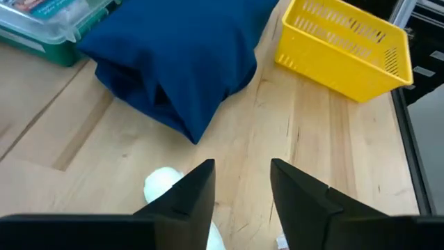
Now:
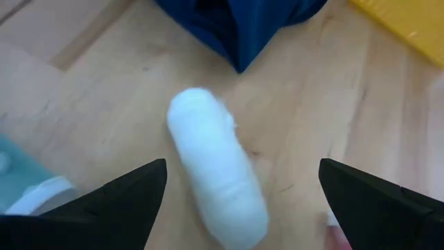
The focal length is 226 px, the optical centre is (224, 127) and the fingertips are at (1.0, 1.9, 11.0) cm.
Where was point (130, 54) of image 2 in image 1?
[111, 146]
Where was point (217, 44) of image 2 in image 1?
[175, 126]
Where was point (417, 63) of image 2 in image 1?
[338, 101]
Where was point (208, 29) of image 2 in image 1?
[167, 116]
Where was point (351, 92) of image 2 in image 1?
[286, 138]
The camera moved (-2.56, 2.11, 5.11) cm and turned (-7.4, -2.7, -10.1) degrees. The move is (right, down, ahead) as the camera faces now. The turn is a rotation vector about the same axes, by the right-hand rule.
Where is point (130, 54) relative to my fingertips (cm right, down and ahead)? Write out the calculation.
Same point in image 1: (111, 146)
Lens distortion: small
Corrected for the turn = (111, 146) rotated by (7.4, 2.7, 10.1) degrees = (125, 98)
Disparity in y = 98 - 54 = 44 px
Pixels from centre = 98 - 127 = -29 px
Depth = (focal length * move down - pixels from centre * move ahead) / disparity = (226 * 2.11 - (-29) * 5.11) / 44 = (476.86 - (-148.19)) / 44 = 625.05 / 44 = 14.2 cm
Right of the camera = (x - centre x) * depth / focal length = (130 - 224) * 14.2 / 226 = -5.9 cm
Down from the camera = (y - centre y) * depth / focal length = (54 - 127) * 14.2 / 226 = -4.6 cm
Offset = (right, down, depth) - fingertips = (-5.9, -4.6, 14.2) - (1.0, 1.9, 11.0) = (-6.9, -6.5, 3.2) cm
Between the fingers? no
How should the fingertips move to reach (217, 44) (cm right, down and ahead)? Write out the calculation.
Same point in image 1: (175, 126)
Lens distortion: small
Corrected for the turn = (175, 126) rotated by (7.4, 2.7, 10.1) degrees = (189, 89)
Disparity in y = 89 - 44 = 45 px
Pixels from centre = 89 - 127 = -38 px
Depth = (focal length * move down - pixels from centre * move ahead) / disparity = (226 * 2.11 - (-38) * 5.11) / 45 = (476.86 - (-194.18)) / 45 = 671.04 / 45 = 14.9 cm
Right of the camera = (x - centre x) * depth / focal length = (217 - 224) * 14.9 / 226 = -0.5 cm
Down from the camera = (y - centre y) * depth / focal length = (44 - 127) * 14.9 / 226 = -5.5 cm
Offset = (right, down, depth) - fingertips = (-0.5, -5.5, 14.9) - (1.0, 1.9, 11.0) = (-1.5, -7.4, 3.9) cm
Between the fingers? no
